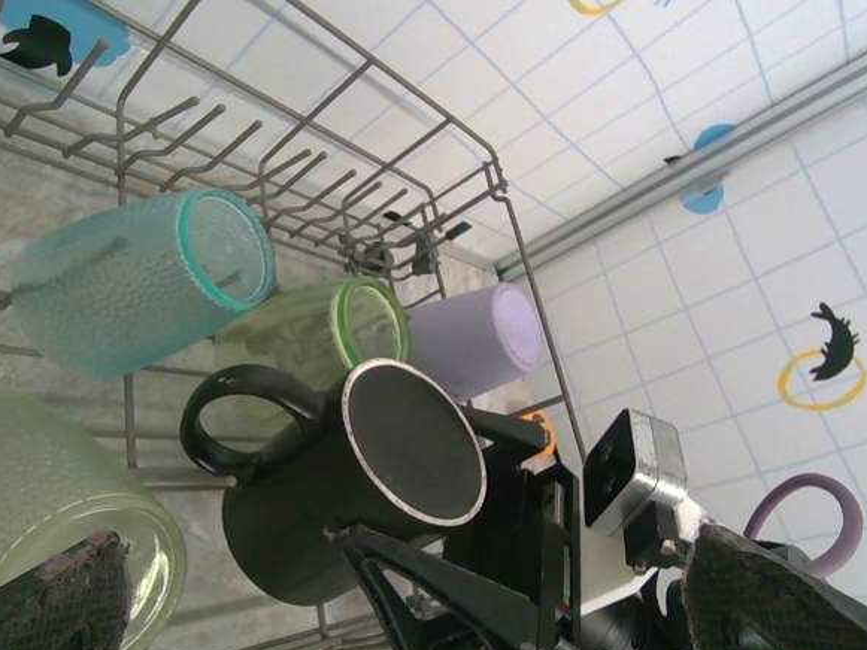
Prompt: If this image were a map with north pointing up, which of the lavender tumbler at pixel column 479, row 336 or the black mug would lie further north?
Response: the lavender tumbler

Prompt: Spin the picture a full turn in its own plane. Which side of the lavender tumbler at pixel column 479, row 336 is the teal tumbler at pixel column 149, row 284 on then, right or left?
Response: left

Prompt: If the robot collected items in top-down order as shown in the photo, which of the teal tumbler at pixel column 149, row 284 or the black mug would be collected later?
Response: the black mug

Prompt: Is it untrue that the lavender tumbler at pixel column 479, row 336 is not right of the teal tumbler at pixel column 149, row 284?
Response: yes

Prompt: For which would a laser rangefinder at the camera measure a longer light flight time: the lavender tumbler at pixel column 479, row 336 or the black mug?
Response: the lavender tumbler

Prompt: First claim: the teal tumbler at pixel column 149, row 284 is not nearer the camera than the lavender tumbler at pixel column 479, row 336. Second claim: the lavender tumbler at pixel column 479, row 336 is not nearer the camera than the teal tumbler at pixel column 149, row 284. Which is mistaken, the second claim or the first claim?
Response: the first claim

